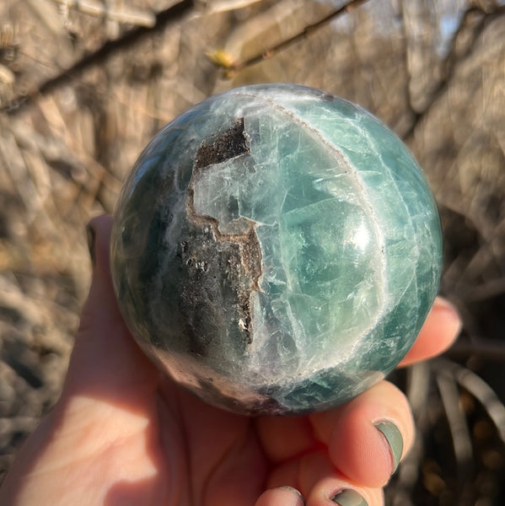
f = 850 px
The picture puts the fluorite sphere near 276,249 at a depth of 162 millimeters.
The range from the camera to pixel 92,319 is 206 millimeters.
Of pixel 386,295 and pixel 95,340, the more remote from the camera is pixel 95,340.
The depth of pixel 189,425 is 211 millimeters.
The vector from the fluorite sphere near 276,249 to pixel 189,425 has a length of 69 millimeters.
